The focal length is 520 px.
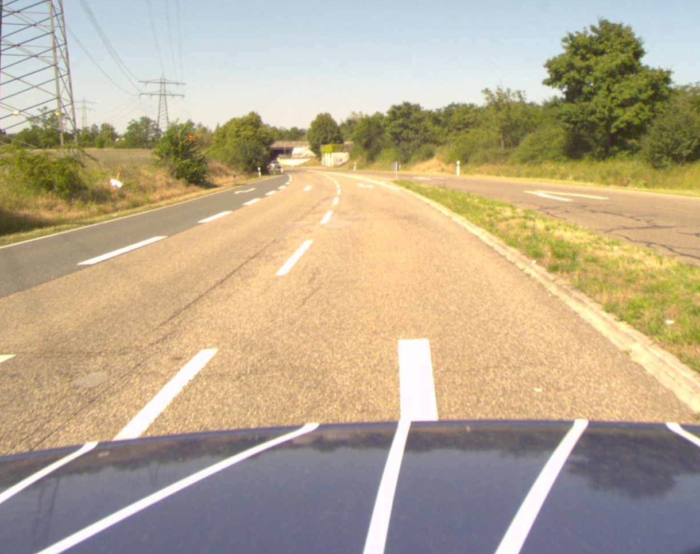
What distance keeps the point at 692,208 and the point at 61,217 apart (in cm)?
2023

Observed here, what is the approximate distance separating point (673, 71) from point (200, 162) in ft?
101

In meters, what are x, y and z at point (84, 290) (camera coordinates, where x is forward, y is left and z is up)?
(7.97, 3.65, -0.11)

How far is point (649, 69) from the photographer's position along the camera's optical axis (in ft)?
83.5

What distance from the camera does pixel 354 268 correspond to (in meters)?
8.30

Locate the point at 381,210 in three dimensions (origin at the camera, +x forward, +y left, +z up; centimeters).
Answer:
(1679, -108, 214)

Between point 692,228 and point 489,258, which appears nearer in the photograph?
point 489,258

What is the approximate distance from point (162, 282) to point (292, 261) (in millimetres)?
2079

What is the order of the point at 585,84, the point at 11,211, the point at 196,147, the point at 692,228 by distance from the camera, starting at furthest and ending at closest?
the point at 196,147
the point at 585,84
the point at 11,211
the point at 692,228

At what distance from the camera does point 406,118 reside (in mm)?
65867

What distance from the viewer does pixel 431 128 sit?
2857 inches

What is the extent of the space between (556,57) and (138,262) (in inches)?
1038

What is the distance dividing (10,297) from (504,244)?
7.22 m

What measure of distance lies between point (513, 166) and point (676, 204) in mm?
24631

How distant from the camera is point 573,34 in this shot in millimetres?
26015

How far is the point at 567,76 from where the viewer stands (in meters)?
26.1

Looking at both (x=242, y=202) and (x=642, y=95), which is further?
(x=642, y=95)

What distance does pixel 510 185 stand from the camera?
26.1m

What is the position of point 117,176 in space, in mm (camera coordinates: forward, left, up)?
(28470, 12049, 5425)

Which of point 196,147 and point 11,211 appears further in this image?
point 196,147

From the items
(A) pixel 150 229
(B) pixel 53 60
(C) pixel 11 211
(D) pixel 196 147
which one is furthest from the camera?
(B) pixel 53 60

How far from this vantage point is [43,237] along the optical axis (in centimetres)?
1436

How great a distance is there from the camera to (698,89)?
53536mm
